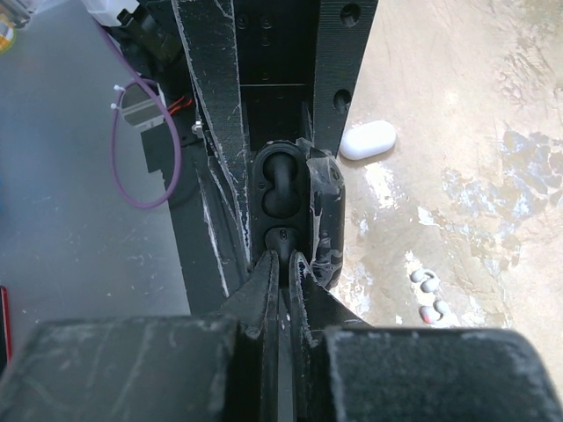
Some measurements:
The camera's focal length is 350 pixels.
> How far apart are the surface at <322, 312> and the surface at <251, 288> in real space, point to point? (in centimeters)
2.5 centimetres.
> How far apart are the surface at <145, 177> and the surface at <258, 215> in real space, point to point? (in centimeters)
36.5 centimetres.
> How far apart are the surface at <239, 304> and the surface at <318, 299> in real space, point to point? (in centimeters)
2.0 centimetres.
